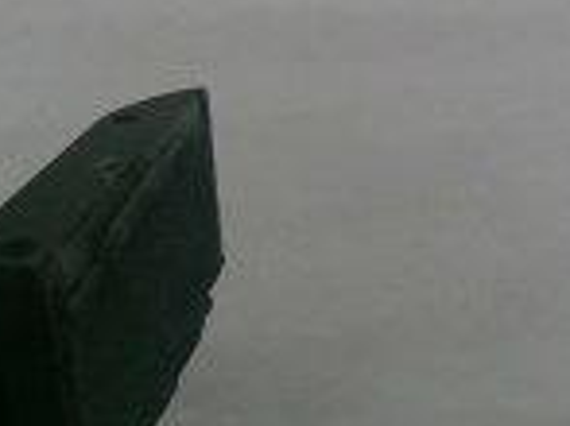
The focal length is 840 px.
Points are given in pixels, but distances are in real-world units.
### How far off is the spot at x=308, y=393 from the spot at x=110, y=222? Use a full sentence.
The actual distance between the spot at x=110, y=222 and the spot at x=308, y=393 is close to 60 mm.

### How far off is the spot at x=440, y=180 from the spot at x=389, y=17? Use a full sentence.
The actual distance between the spot at x=389, y=17 and the spot at x=440, y=180 is close to 39 mm.

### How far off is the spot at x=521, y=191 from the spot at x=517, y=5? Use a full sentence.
The actual distance between the spot at x=517, y=5 and the spot at x=521, y=191 is close to 45 mm.

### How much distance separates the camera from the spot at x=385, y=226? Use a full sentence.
Seen from the camera, the spot at x=385, y=226 lies at a depth of 139 mm.

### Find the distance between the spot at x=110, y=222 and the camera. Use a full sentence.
Judging by eye, the spot at x=110, y=222 is 74 mm from the camera.

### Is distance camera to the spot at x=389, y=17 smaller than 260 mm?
Yes.

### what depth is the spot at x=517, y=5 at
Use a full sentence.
Looking through the camera, the spot at x=517, y=5 is about 164 mm away.

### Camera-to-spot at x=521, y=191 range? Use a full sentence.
The spot at x=521, y=191 is at a depth of 142 mm.

